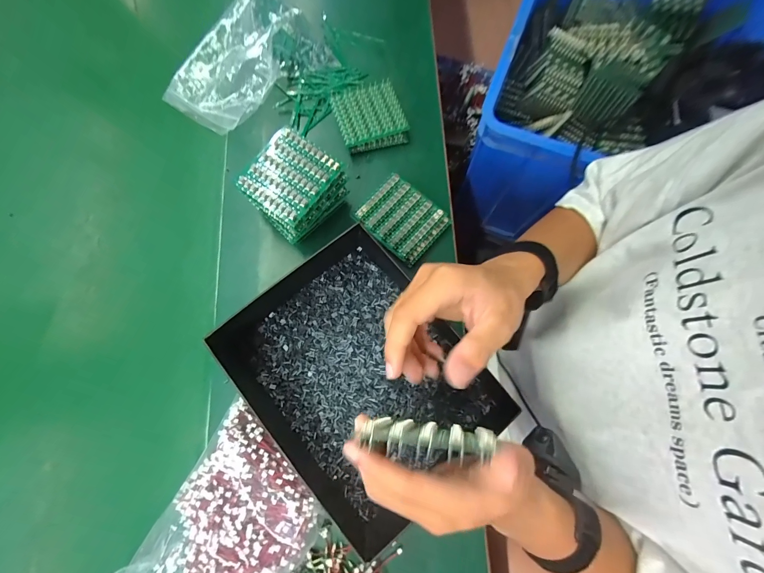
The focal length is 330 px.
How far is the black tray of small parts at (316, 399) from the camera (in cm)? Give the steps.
Edges: (234, 315), (406, 527)
Real size: about 28.7 cm
Size in pixels = sqrt((406 - 234)^2 + (527 - 315)^2) = 273 px
Distance = focal length * real size / size in pixels = 330 * 28.7 / 273 = 34.7 cm
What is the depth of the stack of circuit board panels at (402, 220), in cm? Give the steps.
Edges: (374, 193), (432, 245)
Real size: about 9.6 cm
Size in pixels = sqrt((432 - 374)^2 + (245 - 193)^2) = 78 px
Distance = focal length * real size / size in pixels = 330 * 9.6 / 78 = 40.6 cm
